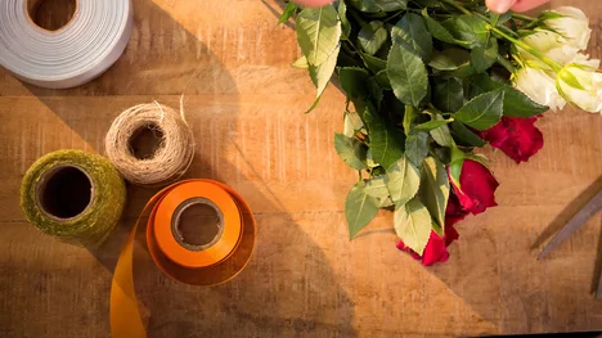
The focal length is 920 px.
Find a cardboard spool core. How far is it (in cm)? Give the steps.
Location: (64, 192)
Edges: (39, 207), (90, 176)
Span in pixels = √((90 − 39)² + (207 − 176)²) = 60 px
Physical span ≈ 4.6 cm
Distance from the camera = focal length × physical span ÷ span in pixels = 920 × 4.6 ÷ 60 = 70.5 cm
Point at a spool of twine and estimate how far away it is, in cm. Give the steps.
Location: (73, 197)
Edges: (22, 180), (121, 211)
Span in pixels = √((121 − 22)² + (211 − 180)²) = 104 px
Physical span ≈ 7.7 cm
Distance from the camera = focal length × physical span ÷ span in pixels = 920 × 7.7 ÷ 104 = 68.1 cm
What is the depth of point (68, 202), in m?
0.709
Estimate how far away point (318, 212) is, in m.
0.754
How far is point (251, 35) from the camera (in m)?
0.763
